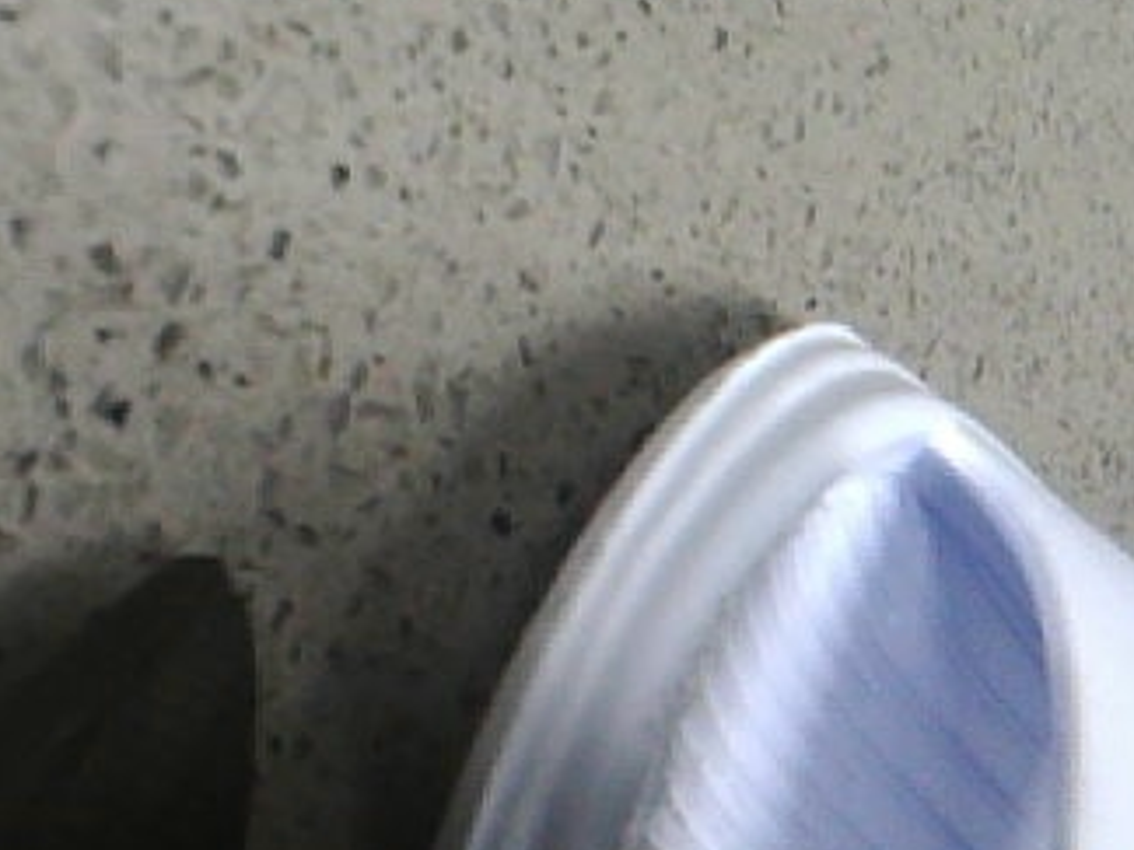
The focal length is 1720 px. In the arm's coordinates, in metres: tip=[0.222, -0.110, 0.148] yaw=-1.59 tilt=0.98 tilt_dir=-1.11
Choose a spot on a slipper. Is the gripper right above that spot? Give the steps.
Slipper: at (831, 844)
Where the gripper would land: (568, 671)
Offset right in the picture: about 0.044 m
Offset up in the picture: about -0.023 m
Picture right, in the arm's axes = (cos(yaw), sin(yaw)) = (cos(-1.59), sin(-1.59)) = (-0.019, -1.000)
Picture up, in the arm's axes = (-sin(yaw), cos(yaw)) = (1.000, -0.019)
Move = offset right * picture right + offset up * picture up = 0.044 * (-0.019, -1.000) + (-0.023) * (1.000, -0.019) = (-0.024, -0.044) m
Goal = tip + move = (0.222, -0.110) + (-0.024, -0.044) = (0.198, -0.154) m
Distance to move = sqrt((-0.024)^2 + (-0.044)^2) = 0.050 m
Lined up (within 0.02 m)? 0.050 >= 0.02, so no
